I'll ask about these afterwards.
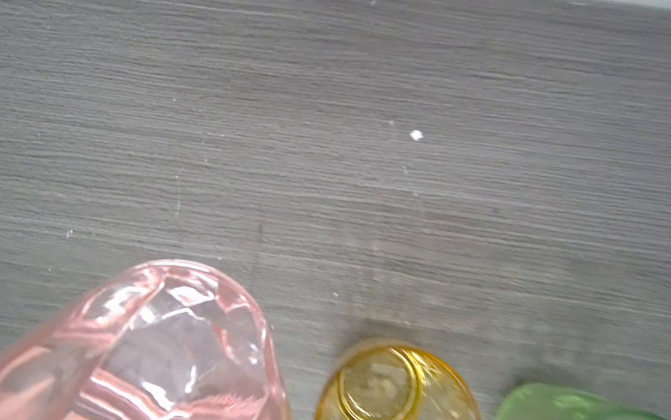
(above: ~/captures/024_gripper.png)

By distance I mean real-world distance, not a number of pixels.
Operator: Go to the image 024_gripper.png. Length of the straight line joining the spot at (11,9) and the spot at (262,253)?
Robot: 25.9 cm
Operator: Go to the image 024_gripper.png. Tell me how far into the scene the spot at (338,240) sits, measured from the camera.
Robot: 30.4 cm
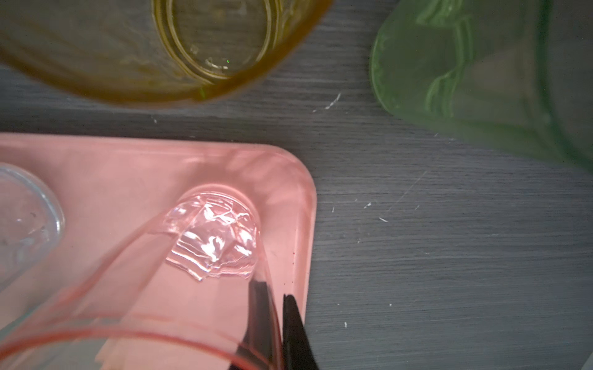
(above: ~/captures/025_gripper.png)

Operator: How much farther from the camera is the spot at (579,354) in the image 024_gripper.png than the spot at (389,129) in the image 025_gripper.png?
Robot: 16.2 cm
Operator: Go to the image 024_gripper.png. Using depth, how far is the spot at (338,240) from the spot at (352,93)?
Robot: 10.2 cm
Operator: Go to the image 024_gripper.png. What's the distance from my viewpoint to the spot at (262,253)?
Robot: 30.3 cm
